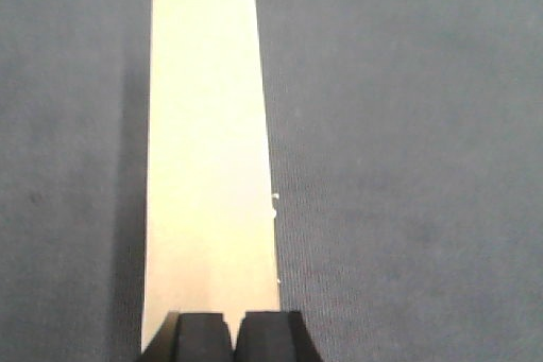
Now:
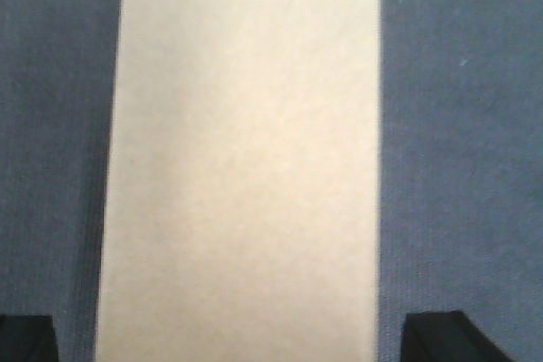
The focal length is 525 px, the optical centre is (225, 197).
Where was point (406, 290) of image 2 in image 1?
[344, 311]
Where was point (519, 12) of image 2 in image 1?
[389, 128]
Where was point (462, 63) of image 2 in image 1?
[358, 161]
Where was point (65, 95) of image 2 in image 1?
[98, 203]
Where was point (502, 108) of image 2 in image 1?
[389, 186]
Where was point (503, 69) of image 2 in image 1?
[385, 162]
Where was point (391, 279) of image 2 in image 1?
[333, 305]
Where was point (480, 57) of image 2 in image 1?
[369, 157]
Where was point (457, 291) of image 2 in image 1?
[380, 309]
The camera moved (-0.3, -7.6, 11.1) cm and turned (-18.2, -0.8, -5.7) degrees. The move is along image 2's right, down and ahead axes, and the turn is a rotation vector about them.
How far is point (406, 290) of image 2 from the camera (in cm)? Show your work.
Match in image 1: (344, 311)
Lens distortion: small
With the camera's turn undone = (344, 311) rotated by (18.2, 0.8, 5.7) degrees = (346, 154)
Parallax in y = 154 - 290 = -136 px
Pixels from centre = 154 - 197 = -43 px
Depth = (focal length × move down - pixels from centre × move ahead) / parallax = (525 × (-7.6) - (-43) × 11.1) / (-136) = (-3990 - (-477.3)) / (-136) = -3512.7 / (-136) = 25.8 cm
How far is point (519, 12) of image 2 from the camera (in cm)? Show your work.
Match in image 1: (389, 128)
Lens distortion: small
With the camera's turn undone = (389, 128) rotated by (18.2, 0.8, 5.7) degrees = (429, -36)
Parallax in x = 429 - 519 = -90 px
Pixels from centre = 429 - 225 = 204 px
Depth = (focal length × move right - pixels from centre × move ahead) / parallax = (525 × (-0.3) - 204 × 11.1) / (-90) = (-157.5 - 2264.4) / (-90) = -2421.9 / (-90) = 26.9 cm
